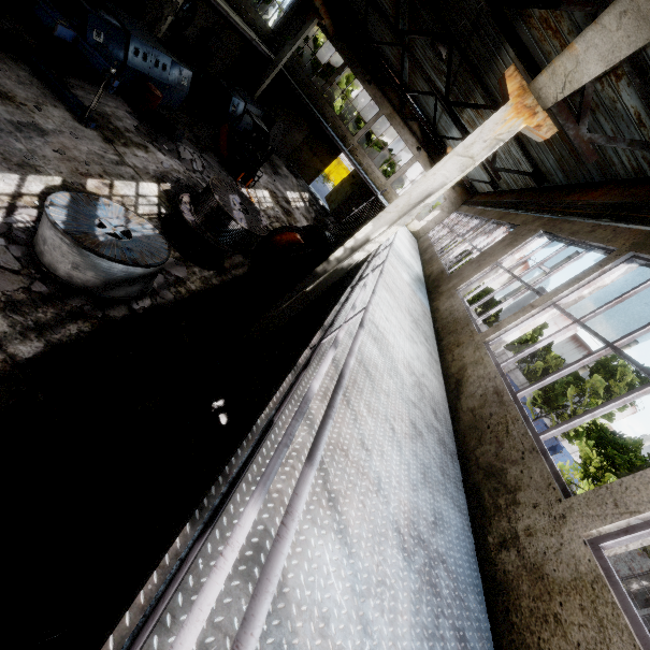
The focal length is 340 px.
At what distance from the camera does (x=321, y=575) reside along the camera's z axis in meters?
1.74

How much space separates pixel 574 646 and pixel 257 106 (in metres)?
24.7

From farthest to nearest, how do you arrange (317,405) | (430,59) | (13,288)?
(430,59) > (13,288) > (317,405)

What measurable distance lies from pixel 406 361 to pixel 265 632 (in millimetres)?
4139

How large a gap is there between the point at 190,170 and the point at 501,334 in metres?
12.3

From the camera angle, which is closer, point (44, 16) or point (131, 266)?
point (131, 266)

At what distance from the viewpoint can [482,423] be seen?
458 cm

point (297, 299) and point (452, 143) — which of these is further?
point (452, 143)

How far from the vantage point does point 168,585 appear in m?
1.11

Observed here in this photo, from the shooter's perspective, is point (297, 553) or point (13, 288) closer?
point (297, 553)

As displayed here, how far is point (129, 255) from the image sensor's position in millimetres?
6287

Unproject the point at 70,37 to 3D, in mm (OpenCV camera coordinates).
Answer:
(-6273, -7104, 8660)

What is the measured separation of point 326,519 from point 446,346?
237 inches

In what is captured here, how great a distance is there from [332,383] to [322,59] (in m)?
31.8

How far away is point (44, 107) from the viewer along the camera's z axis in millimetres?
8801

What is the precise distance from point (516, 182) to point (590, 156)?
10.8 m

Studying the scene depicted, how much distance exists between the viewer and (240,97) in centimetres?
1907

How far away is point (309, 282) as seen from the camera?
285 inches

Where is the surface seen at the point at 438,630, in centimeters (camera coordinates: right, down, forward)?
(73, 195, 217)

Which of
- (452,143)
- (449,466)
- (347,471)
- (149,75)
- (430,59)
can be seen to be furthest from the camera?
(452,143)

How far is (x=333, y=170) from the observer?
40.5 meters

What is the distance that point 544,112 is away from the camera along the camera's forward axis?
5415 millimetres

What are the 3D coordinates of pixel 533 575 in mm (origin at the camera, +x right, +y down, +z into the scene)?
(1675, 2008, 2711)
